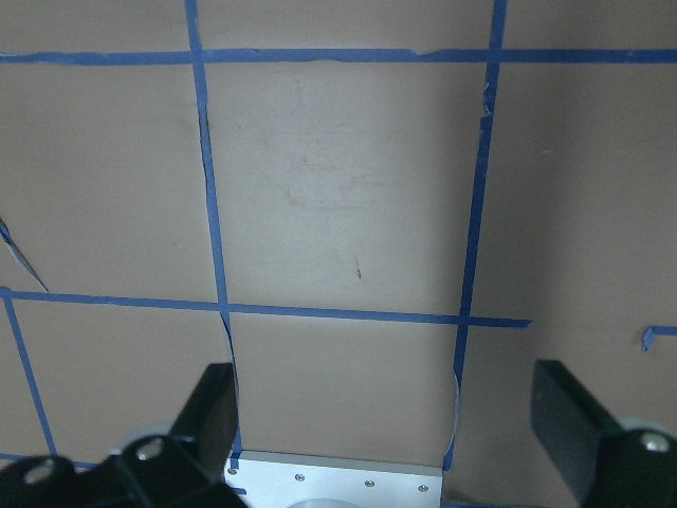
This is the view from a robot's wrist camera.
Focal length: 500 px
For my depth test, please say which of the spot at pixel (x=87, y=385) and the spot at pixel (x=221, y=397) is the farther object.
The spot at pixel (x=87, y=385).
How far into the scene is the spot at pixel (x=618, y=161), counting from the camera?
401 mm.
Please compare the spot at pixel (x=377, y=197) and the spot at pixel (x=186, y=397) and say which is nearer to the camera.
The spot at pixel (x=377, y=197).
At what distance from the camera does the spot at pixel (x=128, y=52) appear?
408 mm.
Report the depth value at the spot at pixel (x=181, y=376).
536 mm.
